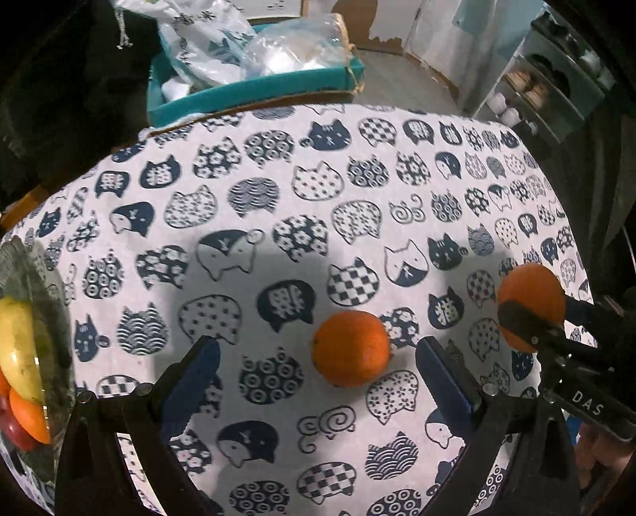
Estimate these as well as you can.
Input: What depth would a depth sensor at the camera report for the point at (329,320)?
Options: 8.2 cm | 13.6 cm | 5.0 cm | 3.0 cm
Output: 13.6 cm
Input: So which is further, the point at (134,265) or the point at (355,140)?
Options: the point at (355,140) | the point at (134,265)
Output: the point at (355,140)
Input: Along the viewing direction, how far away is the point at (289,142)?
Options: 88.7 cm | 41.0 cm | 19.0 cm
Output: 19.0 cm
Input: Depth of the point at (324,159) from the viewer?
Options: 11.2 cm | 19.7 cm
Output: 19.7 cm
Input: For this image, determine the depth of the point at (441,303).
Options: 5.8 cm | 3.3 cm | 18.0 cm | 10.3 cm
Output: 18.0 cm
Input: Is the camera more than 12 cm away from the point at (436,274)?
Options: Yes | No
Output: Yes
